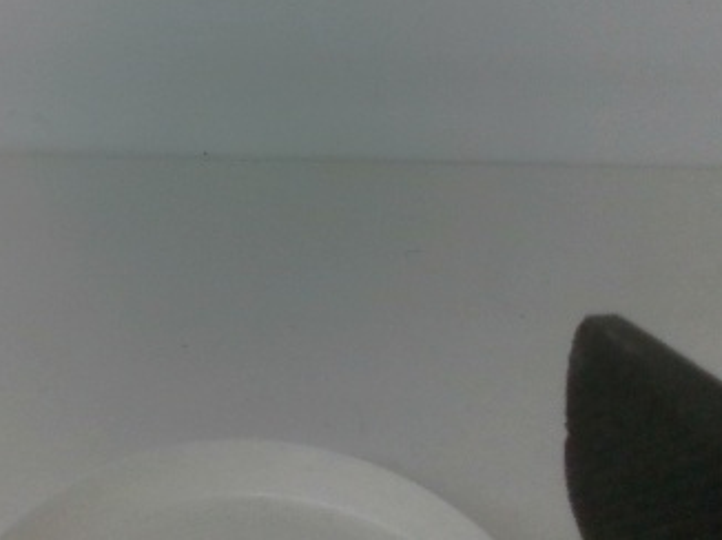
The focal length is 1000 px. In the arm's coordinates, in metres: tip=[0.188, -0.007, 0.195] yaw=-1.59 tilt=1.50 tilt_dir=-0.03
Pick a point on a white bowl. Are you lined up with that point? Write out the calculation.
White bowl: pixel (231, 494)
Spot straight below the gripper: below the image
Error right in the image ~ 0.006 m
Error up in the image ~ 0.186 m
Image right, in the arm's axes = (cos(yaw), sin(yaw)) = (cos(-1.59), sin(-1.59)) = (-0.019, -1.000)
Image up, in the arm's axes = (-sin(yaw), cos(yaw)) = (1.000, -0.019)
Move = error right * image right + error up * image up = 0.006 * (-0.019, -1.000) + 0.186 * (1.000, -0.019) = (0.186, -0.010) m
New position = tip + move = (0.188, -0.007) + (0.186, -0.010) = (0.374, -0.017) m
Length of the move = sqrt(0.186**2 + (-0.010)**2) = 0.186 m
Lined up (within 0.02 m)? 0.186 >= 0.02, so no
